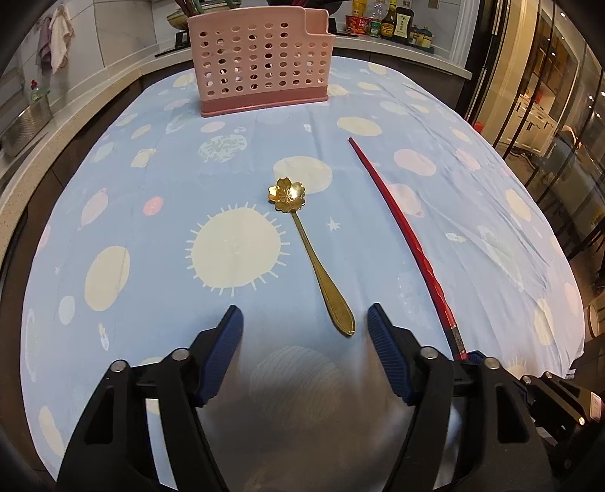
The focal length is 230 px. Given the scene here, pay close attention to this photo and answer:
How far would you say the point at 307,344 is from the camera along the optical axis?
0.382 ft

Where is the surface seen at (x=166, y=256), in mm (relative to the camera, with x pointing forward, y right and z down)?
(140, -94, 7)

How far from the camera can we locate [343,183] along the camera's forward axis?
18.5cm

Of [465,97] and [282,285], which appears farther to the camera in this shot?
[465,97]

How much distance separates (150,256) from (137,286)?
24 millimetres

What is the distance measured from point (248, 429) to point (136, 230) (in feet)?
0.528

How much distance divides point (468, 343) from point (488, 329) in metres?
0.024

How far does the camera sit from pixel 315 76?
25.6 cm

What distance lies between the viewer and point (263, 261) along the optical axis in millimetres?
143

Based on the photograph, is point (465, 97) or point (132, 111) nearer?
point (132, 111)

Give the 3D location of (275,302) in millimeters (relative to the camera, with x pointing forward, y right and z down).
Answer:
(129, -16, 32)

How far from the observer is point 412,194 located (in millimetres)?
184

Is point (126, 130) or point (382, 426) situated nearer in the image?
point (382, 426)

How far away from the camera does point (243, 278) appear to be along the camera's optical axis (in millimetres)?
136

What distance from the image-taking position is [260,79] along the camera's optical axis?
0.235 m

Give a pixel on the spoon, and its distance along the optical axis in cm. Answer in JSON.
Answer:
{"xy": [314, 254], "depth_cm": 14.8}

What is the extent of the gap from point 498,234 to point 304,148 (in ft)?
0.689

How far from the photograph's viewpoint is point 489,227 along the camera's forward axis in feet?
0.560
